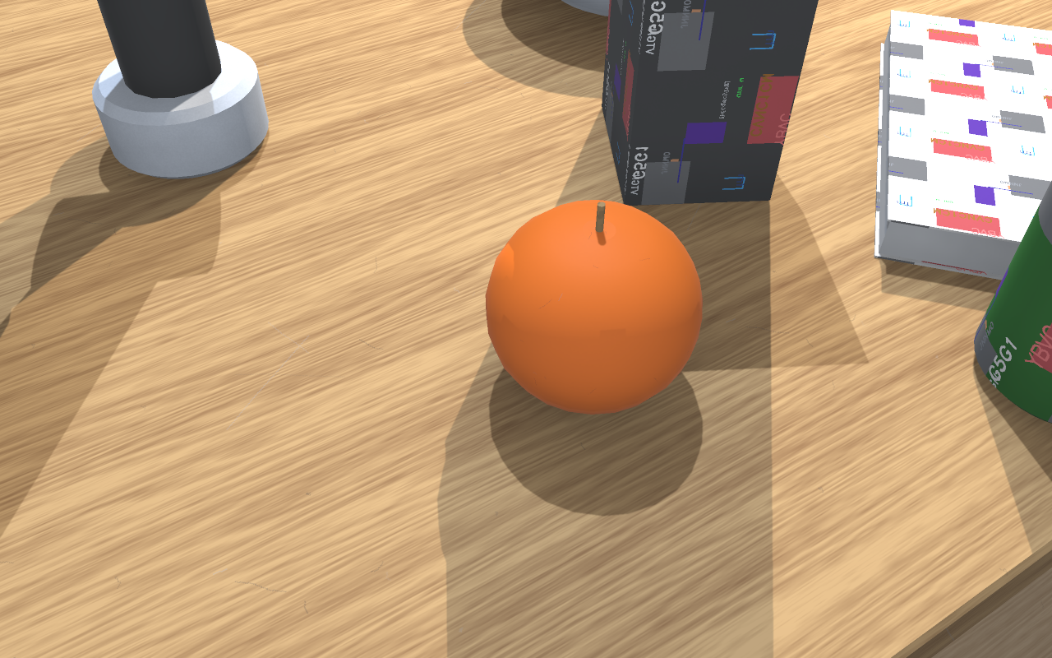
Depth reading at the spot at pixel 532,292?
Maybe 0.292 m.
What depth does the camera see the spot at pixel 869,567 at?
I'd estimate 0.290 m.
What depth would a depth sensor at the camera report for the spot at pixel 702,128?
Looks like 0.388 m.
Tell me which of the spot at pixel 314,121 and the spot at pixel 621,288 sits nearer to the lens.
the spot at pixel 621,288
Could you work out the distance between the spot at pixel 702,128 and the spot at pixel 532,292?
Best guess: 0.139 m.
What distance separates the spot at pixel 1030,125 from the camera?
Close to 0.425 m.
